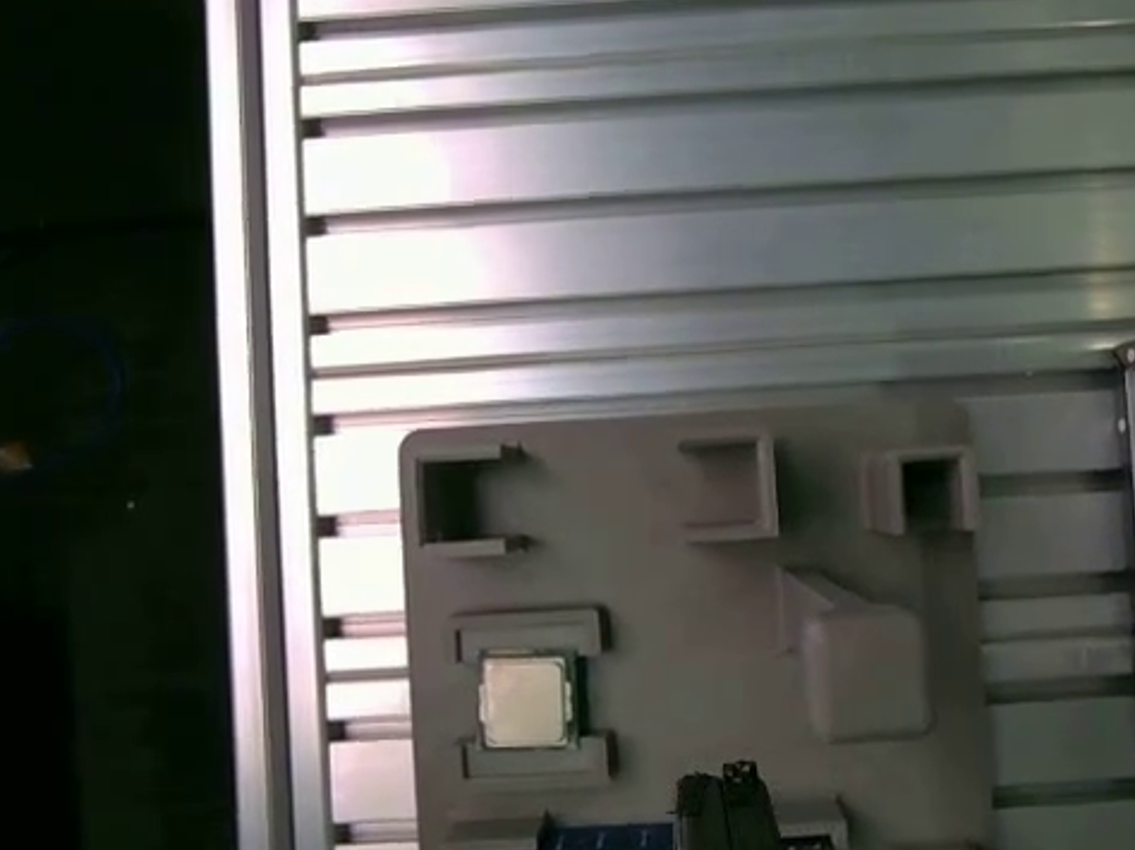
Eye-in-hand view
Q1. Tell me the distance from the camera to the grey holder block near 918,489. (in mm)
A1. It's about 352 mm away.

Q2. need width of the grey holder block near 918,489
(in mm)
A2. Around 43 mm, I'd say.

